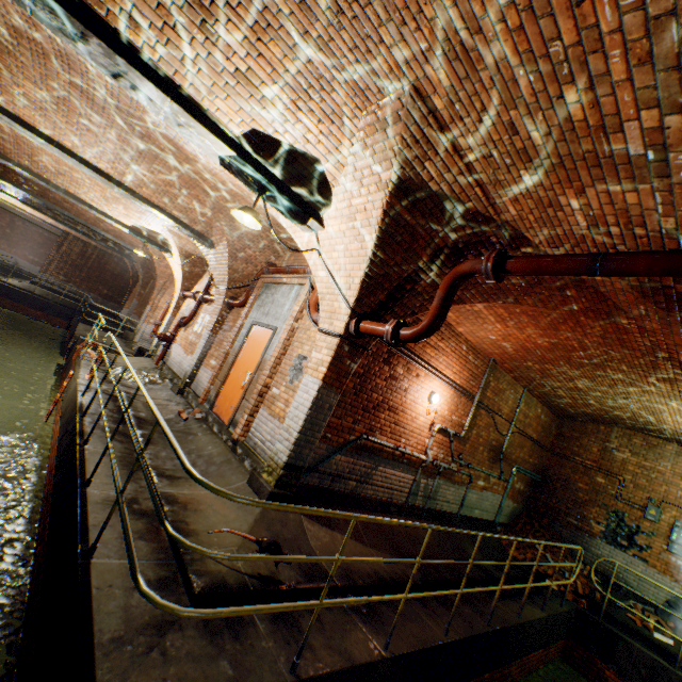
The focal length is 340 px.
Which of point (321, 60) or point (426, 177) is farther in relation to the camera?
point (426, 177)

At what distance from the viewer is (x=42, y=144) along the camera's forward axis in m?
6.92

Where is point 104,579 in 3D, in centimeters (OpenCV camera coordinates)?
(-198, 200, 286)

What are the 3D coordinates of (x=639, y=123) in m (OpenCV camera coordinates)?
(1.98, -1.45, 2.26)

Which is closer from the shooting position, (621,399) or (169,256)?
(621,399)

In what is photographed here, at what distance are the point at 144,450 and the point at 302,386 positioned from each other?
250cm

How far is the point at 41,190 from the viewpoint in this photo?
1347cm

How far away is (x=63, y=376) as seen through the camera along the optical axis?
1132 centimetres

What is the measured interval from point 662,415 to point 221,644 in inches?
380

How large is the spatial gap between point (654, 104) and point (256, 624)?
4970mm

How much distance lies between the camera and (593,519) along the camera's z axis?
10.1 meters

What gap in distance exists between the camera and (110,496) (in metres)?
4.04

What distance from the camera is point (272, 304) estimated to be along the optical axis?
24.8 ft

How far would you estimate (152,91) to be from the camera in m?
3.62

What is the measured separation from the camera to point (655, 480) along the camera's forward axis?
31.1ft

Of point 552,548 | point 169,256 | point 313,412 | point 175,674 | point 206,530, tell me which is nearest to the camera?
point 175,674

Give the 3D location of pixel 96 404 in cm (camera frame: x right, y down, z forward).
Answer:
(-492, 128, 686)

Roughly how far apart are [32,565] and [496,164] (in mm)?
6944

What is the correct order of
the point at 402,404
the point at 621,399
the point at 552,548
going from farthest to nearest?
the point at 552,548
the point at 621,399
the point at 402,404

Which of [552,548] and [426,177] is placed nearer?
[426,177]

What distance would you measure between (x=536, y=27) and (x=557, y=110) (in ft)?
2.00

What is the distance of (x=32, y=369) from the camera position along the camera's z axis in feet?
67.4

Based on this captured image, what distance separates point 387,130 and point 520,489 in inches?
441
